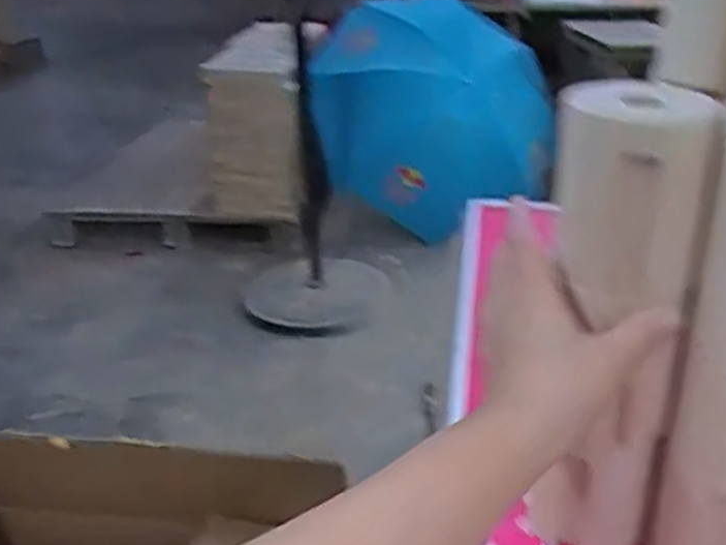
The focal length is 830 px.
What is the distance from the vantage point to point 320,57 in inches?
108.33

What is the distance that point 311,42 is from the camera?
105.89 inches

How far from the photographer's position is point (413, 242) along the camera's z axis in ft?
9.255

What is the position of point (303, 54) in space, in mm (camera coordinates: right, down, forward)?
(-196, -721, 2747)

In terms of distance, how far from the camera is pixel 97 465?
70.0 cm

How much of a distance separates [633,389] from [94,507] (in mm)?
499

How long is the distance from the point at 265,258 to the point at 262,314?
2.091ft

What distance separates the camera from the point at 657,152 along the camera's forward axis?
1.342 ft

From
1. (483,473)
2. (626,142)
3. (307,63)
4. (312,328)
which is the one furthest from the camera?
(307,63)

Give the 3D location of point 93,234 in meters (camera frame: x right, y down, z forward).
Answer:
(-0.838, -0.121, 2.663)

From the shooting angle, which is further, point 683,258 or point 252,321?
point 252,321

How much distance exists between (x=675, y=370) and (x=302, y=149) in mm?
2129

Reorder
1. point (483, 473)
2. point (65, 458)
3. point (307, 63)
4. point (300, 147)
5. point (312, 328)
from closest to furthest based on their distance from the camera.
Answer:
point (483, 473) < point (65, 458) < point (312, 328) < point (300, 147) < point (307, 63)

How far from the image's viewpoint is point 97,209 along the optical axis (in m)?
2.678

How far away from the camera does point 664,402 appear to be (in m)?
0.477

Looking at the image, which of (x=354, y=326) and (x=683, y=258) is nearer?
(x=683, y=258)

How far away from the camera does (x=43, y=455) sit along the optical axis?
70.0 centimetres

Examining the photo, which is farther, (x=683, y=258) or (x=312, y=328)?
(x=312, y=328)

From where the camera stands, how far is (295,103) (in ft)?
8.732

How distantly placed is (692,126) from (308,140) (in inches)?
84.66

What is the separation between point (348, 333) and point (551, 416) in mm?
1864

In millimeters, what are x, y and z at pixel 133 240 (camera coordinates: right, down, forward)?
(-716, -102, 2666)

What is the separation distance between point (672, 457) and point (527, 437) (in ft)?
0.596
